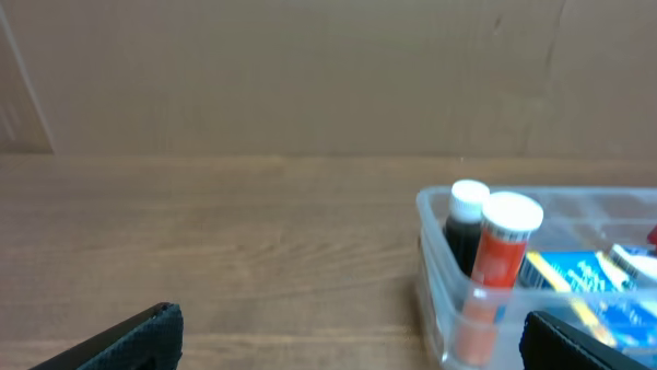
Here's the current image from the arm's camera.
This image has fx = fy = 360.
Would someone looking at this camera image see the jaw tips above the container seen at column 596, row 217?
No.

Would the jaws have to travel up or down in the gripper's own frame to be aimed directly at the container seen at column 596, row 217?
Go down.

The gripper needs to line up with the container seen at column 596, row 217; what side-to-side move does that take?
0.235m to the right or so.

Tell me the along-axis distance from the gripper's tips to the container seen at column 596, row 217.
0.225m forward.

